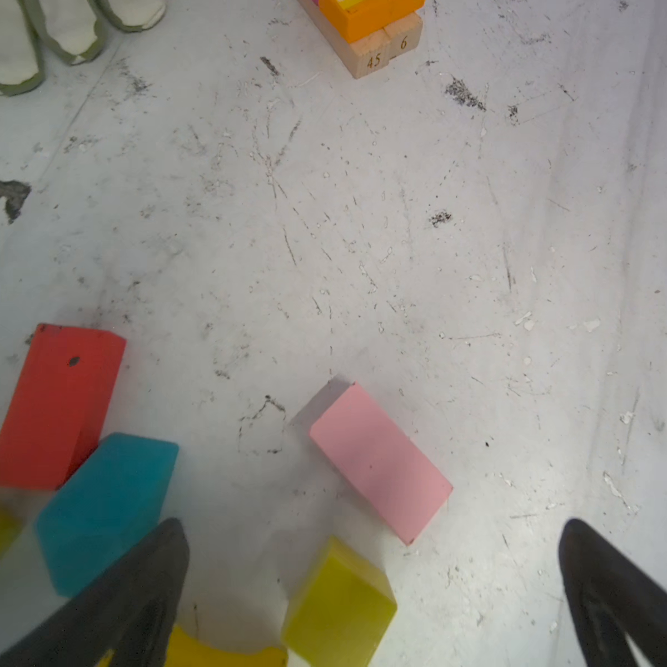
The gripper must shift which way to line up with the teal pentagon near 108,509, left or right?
Easy: left.
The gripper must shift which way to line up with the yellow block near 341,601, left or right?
Easy: left.
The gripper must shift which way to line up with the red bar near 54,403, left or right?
Easy: left.
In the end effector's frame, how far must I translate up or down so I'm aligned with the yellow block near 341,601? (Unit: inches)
The gripper should go 1.9 inches down.
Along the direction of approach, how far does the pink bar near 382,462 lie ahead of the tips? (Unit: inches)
The pink bar near 382,462 is 2.2 inches ahead.
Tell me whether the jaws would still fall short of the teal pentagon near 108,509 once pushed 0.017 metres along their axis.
Yes
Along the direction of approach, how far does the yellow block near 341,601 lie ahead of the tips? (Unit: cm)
I'd say 1.5 centimetres.
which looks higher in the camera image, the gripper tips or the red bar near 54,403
In the camera image, the red bar near 54,403 appears higher than the gripper tips.
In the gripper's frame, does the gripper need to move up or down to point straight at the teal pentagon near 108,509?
The gripper should go down.
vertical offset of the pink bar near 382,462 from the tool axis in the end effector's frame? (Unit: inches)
Go 1.2 inches down.
